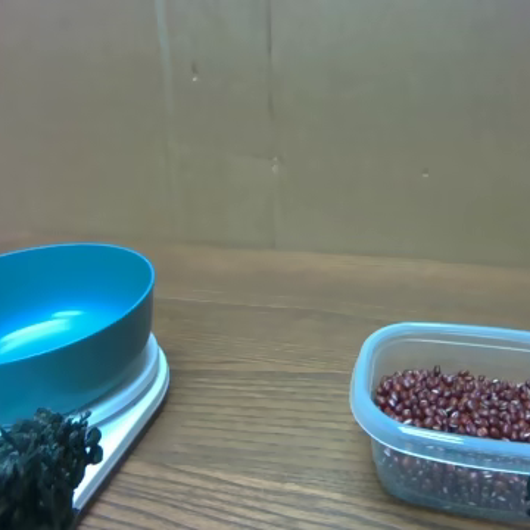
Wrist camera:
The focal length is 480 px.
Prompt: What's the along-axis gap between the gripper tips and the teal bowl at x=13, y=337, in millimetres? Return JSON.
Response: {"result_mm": 246}

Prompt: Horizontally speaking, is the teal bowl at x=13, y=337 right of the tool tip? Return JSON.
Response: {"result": false}

